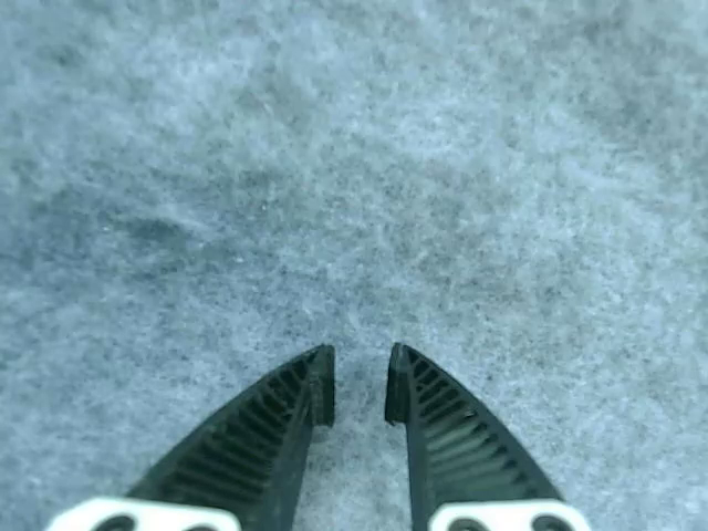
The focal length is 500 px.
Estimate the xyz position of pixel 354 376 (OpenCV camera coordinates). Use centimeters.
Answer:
(-0.3, 2.8, 12.5)

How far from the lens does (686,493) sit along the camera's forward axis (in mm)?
142

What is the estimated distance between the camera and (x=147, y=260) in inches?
4.52

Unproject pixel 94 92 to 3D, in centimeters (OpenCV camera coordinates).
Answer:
(-6.1, -3.9, 11.3)

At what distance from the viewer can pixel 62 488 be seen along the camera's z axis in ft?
0.37

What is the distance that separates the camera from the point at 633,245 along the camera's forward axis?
5.39 inches

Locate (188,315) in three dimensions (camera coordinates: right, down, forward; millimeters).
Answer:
(-42, 12, 118)

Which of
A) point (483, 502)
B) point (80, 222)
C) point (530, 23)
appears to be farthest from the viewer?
point (530, 23)

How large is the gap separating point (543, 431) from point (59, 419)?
0.390 feet

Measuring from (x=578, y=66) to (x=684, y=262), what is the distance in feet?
0.20

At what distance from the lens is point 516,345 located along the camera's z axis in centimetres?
13.2

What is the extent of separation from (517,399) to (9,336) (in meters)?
0.12

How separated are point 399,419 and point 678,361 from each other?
0.279ft

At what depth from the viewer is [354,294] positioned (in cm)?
12.4

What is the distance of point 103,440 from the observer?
114 millimetres

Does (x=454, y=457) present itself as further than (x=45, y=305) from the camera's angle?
No

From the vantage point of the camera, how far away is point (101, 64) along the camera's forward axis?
0.372 feet

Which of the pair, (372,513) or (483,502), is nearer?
(483,502)

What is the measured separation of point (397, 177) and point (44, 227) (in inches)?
3.18

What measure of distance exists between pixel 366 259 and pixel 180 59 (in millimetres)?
64

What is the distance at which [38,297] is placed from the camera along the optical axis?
4.38 inches

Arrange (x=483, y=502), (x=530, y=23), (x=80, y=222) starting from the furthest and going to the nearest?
(x=530, y=23)
(x=80, y=222)
(x=483, y=502)

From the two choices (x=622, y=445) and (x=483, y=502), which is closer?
(x=483, y=502)
